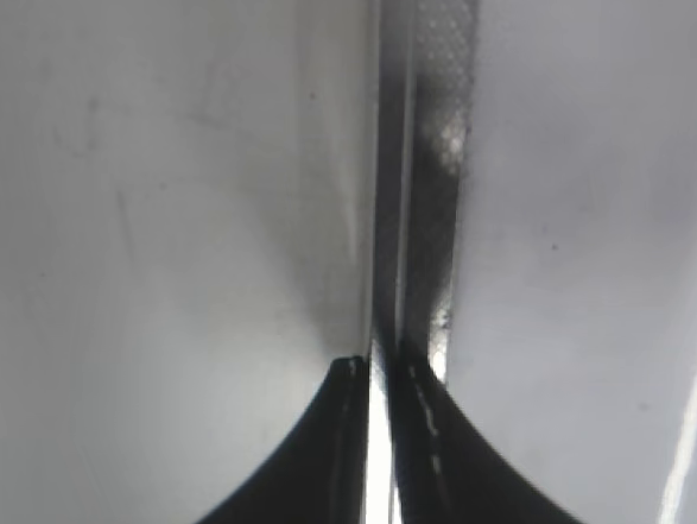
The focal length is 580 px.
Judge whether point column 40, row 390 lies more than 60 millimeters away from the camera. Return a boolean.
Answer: true
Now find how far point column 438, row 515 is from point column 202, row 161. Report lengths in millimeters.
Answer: It comes to 72 millimeters.
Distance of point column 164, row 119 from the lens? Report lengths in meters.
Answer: That's 0.105 meters.
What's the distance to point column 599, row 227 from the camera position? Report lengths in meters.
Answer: Looks like 0.118 meters.
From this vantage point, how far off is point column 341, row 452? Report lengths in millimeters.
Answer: Around 84 millimeters.
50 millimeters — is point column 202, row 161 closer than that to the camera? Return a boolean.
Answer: false
